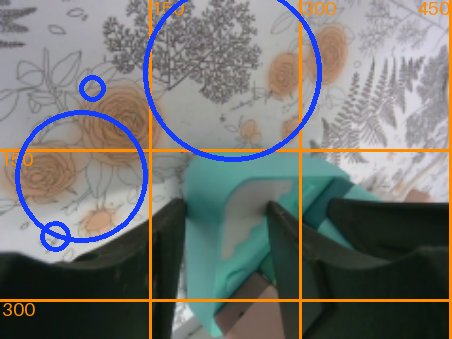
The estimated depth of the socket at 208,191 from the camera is 13.0 cm.
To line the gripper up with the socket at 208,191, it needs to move 0.8 cm left.
